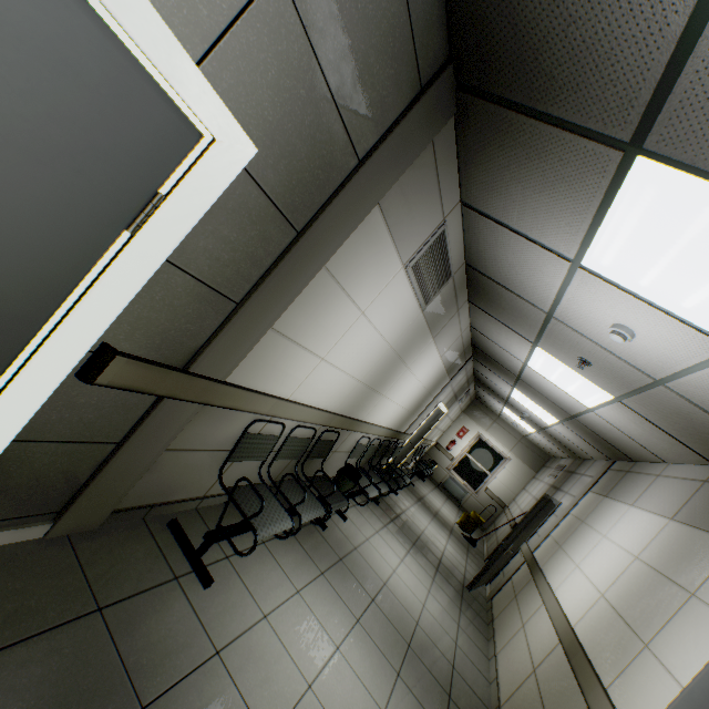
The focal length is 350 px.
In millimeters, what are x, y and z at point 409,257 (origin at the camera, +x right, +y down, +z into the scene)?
(442, -781, 2857)

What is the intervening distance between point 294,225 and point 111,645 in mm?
2237

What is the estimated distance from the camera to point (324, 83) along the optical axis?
4.74 ft

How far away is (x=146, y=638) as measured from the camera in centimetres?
185

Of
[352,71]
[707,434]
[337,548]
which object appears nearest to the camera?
[352,71]

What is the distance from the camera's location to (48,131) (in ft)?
3.16

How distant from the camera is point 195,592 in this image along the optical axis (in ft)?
7.47

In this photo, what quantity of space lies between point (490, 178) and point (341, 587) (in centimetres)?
375

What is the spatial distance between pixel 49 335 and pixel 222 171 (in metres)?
0.87

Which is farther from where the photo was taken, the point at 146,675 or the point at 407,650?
the point at 407,650

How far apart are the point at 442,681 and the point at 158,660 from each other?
113 inches

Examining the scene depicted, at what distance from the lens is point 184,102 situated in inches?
44.9

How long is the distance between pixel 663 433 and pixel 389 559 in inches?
139

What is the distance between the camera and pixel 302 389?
2.98 meters

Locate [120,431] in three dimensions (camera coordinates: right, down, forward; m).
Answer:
(-1.22, 0.40, 1.84)

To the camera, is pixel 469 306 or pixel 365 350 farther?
pixel 469 306

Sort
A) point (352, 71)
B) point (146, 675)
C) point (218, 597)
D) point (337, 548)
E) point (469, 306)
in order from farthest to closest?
point (469, 306) → point (337, 548) → point (218, 597) → point (146, 675) → point (352, 71)

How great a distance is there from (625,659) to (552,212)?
327cm

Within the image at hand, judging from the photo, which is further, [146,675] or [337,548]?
[337,548]

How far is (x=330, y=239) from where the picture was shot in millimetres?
2008

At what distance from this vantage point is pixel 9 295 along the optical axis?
1.13 metres

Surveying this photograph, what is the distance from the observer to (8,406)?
1332 millimetres

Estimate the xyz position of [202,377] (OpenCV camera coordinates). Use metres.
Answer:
(-0.84, 0.12, 1.94)
